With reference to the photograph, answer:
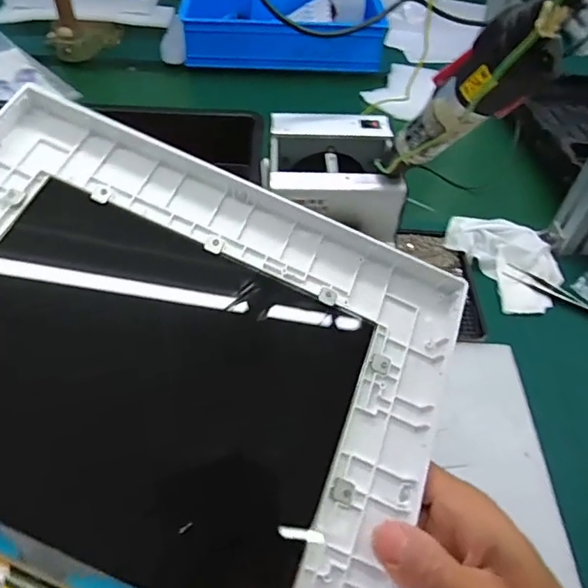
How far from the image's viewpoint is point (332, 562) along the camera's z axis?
0.268 m

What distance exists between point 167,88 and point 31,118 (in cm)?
64.5

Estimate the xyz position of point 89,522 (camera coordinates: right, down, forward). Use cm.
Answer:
(-35.5, 38.7, 93.9)

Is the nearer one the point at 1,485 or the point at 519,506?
the point at 519,506

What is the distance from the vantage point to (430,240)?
0.592 meters

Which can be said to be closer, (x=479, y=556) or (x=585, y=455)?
(x=479, y=556)

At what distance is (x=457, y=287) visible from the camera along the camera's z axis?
0.322 metres

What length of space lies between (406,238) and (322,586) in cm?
41.1

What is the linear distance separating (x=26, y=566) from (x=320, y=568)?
0.132 metres

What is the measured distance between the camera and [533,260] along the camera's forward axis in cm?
58.7

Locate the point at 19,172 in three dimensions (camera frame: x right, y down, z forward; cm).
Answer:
(-16.6, -7.4, 29.8)

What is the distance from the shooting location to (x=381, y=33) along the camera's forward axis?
827 mm

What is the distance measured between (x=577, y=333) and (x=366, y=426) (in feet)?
1.468

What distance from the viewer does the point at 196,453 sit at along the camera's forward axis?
104.7cm

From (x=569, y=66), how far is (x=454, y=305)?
3.000 feet

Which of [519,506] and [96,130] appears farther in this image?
[519,506]

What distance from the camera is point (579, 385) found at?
0.670 metres

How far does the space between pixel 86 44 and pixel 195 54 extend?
193 mm

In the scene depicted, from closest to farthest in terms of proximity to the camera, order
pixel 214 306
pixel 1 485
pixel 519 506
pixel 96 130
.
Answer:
1. pixel 96 130
2. pixel 519 506
3. pixel 1 485
4. pixel 214 306

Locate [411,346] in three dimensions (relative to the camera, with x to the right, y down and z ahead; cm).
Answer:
(7.0, 2.9, 31.5)

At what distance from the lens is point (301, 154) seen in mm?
513

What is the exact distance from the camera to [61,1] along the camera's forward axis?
77.0cm

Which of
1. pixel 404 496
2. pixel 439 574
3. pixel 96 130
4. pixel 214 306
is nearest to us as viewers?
pixel 439 574
